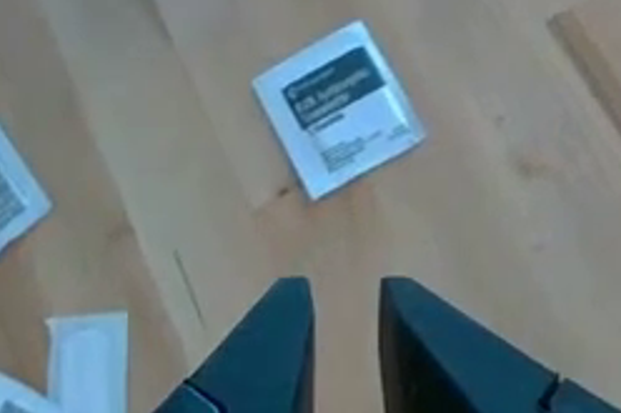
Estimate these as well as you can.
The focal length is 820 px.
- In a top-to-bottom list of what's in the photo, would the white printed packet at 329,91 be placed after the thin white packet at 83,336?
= no
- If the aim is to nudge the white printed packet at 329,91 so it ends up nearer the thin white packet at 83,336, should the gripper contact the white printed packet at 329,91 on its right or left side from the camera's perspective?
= right
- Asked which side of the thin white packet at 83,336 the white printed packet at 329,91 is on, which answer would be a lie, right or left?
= left
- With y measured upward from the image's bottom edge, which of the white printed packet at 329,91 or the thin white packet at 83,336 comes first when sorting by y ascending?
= the thin white packet
